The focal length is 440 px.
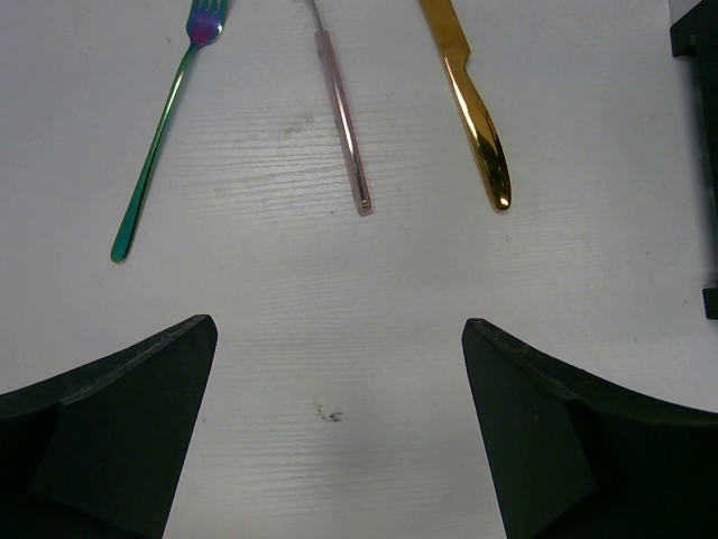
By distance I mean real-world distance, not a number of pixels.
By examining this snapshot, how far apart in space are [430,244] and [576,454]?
20.9 centimetres

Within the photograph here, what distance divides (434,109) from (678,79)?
0.15m

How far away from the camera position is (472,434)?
0.27 metres

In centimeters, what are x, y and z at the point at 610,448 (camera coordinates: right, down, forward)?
(3.9, 2.6, 6.5)

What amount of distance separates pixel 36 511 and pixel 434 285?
0.763 ft

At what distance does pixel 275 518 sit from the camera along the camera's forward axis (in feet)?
0.91

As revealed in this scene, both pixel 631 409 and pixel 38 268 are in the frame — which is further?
pixel 38 268

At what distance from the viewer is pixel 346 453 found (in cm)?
27.6

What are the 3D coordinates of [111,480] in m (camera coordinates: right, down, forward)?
(-0.050, 0.042, 0.089)

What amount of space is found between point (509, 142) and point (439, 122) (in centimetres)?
4.6

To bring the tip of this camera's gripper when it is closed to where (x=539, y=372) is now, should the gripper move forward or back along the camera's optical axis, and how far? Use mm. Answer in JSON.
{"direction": "back", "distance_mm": 55}

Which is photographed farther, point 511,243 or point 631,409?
point 511,243

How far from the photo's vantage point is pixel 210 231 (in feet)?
0.93

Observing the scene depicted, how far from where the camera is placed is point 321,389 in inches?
10.92

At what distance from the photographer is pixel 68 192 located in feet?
0.94

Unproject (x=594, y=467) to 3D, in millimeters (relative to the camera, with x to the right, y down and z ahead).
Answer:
(39, 31, 70)

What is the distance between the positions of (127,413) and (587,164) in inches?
11.24

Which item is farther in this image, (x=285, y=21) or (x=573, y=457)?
(x=285, y=21)

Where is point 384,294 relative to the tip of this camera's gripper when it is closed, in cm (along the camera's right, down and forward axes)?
(2.5, -0.5, 12.8)

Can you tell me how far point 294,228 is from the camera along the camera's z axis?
0.920 feet

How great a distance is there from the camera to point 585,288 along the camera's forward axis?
0.897 ft

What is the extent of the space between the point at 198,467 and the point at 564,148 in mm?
310

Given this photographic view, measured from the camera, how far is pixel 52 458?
72mm

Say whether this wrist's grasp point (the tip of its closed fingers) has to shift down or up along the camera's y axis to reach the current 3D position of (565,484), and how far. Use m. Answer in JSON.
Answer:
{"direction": "down", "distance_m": 0.021}

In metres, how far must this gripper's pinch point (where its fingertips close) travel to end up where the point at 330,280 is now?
0.13
